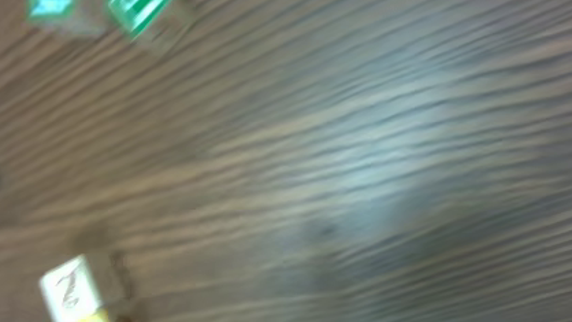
**Question:** How far off is the spot at pixel (351, 93) from whoever took this picture?
**Answer:** Approximately 0.232m.

**Question:** Which one is farther, camera-wise: the spot at pixel (357, 77) or the spot at pixel (96, 51)?
**Answer:** The spot at pixel (96, 51).

**Question:** Estimate depth: the spot at pixel (408, 76).
**Answer:** Approximately 0.225m.

**Question:** what is distance of the spot at pixel (348, 291) to the camera
**Answer:** Approximately 0.226m.

**Question:** Distance of the spot at pixel (148, 265) from the lens?
**Answer:** Approximately 0.256m.

**Question:** How far back from the lens is the spot at pixel (299, 167)?
**Answer:** Approximately 0.236m.

**Question:** How far from the spot at pixel (348, 291) is the spot at pixel (357, 77)?
**Answer:** Approximately 0.110m.

